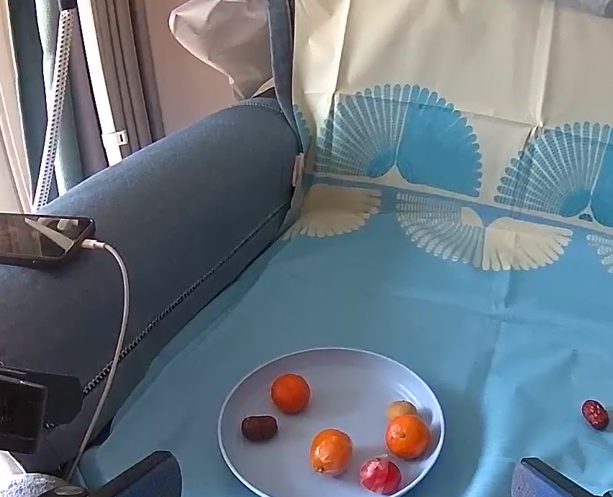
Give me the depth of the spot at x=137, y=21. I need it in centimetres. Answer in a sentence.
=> The distance between the lens and the spot at x=137, y=21 is 110.5 centimetres.
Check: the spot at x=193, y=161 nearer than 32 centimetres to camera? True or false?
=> False.
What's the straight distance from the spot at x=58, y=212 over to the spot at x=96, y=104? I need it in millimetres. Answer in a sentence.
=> A string stretched from the spot at x=58, y=212 to the spot at x=96, y=104 would measure 571 millimetres.
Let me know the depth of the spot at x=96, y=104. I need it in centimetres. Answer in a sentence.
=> The spot at x=96, y=104 sits 102.5 centimetres from the camera.
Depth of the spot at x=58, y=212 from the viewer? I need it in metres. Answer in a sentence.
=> From the viewpoint of this photo, the spot at x=58, y=212 is 0.542 metres away.
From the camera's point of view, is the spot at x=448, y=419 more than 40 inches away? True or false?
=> False.
